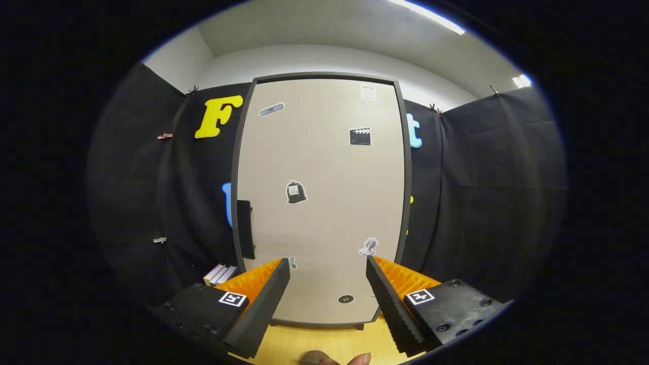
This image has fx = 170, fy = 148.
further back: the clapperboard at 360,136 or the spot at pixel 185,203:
the spot at pixel 185,203
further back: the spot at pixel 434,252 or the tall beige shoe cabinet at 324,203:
the spot at pixel 434,252
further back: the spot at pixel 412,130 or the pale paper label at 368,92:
the spot at pixel 412,130
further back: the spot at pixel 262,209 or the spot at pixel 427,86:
the spot at pixel 427,86
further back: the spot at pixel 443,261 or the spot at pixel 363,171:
the spot at pixel 443,261
